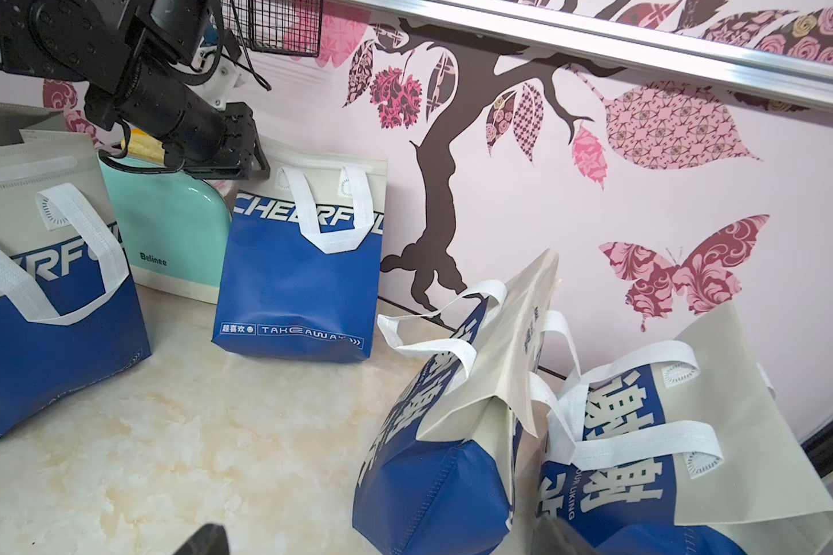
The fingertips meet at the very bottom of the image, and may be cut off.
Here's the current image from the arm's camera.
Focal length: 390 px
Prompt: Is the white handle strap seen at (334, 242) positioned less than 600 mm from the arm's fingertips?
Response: Yes.

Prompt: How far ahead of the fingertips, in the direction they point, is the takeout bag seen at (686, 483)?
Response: Approx. 13 cm.

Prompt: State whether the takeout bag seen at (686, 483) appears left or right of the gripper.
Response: Right.

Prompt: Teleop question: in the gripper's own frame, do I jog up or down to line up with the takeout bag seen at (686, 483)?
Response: Down.

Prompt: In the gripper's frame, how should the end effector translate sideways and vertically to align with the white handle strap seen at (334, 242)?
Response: Left 6 cm, then down 4 cm.

